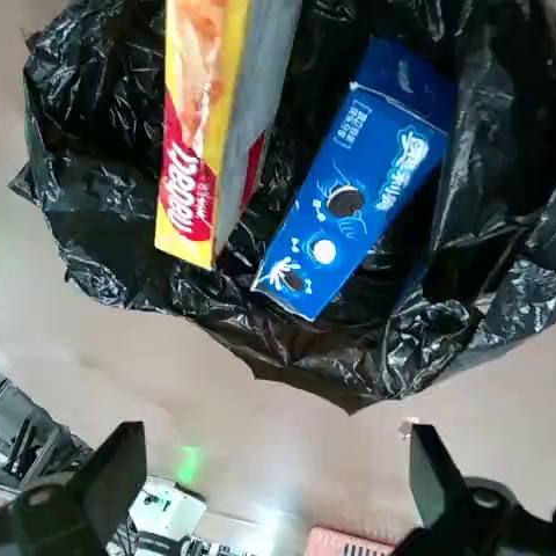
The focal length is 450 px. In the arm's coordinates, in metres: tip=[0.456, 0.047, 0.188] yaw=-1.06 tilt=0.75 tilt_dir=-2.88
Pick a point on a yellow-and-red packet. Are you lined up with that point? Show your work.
Yellow-and-red packet: pixel (228, 46)
Spot straight below the gripper: (347, 197)
Offset right in the picture ~ -0.038 m
Offset up in the picture ~ 0.091 m
Picture right, in the arm's axes = (cos(yaw), sin(yaw)) = (cos(-1.06), sin(-1.06)) = (0.489, -0.872)
Picture up, in the arm's axes = (-sin(yaw), cos(yaw)) = (0.872, 0.489)
Move = offset right * picture right + offset up * picture up = -0.038 * (0.489, -0.872) + 0.091 * (0.872, 0.489) = (0.061, 0.078) m
Target = tip + move = (0.456, 0.047) + (0.061, 0.078) = (0.517, 0.125) m
Distance to move = sqrt(0.061**2 + 0.078**2) = 0.099 m
Lined up (within 0.02 m)? 0.099 >= 0.02, so no
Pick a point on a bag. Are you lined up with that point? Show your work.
Bag: pixel (494, 251)
Spot straight below the gripper: (347, 197)
Offset right in the picture ~ 0.076 m
Offset up in the picture ~ -0.002 m
Picture right, in the arm's axes = (cos(yaw), sin(yaw)) = (cos(-1.06), sin(-1.06)) = (0.489, -0.872)
Picture up, in the arm's axes = (-sin(yaw), cos(yaw)) = (0.872, 0.489)
Move = offset right * picture right + offset up * picture up = 0.076 * (0.489, -0.872) + (-0.002) * (0.872, 0.489) = (0.035, -0.067) m
Target = tip + move = (0.456, 0.047) + (0.035, -0.067) = (0.491, -0.020) m
Distance to move = sqrt(0.035**2 + (-0.067)**2) = 0.076 m
Lined up (within 0.02 m)? 0.076 >= 0.02, so no
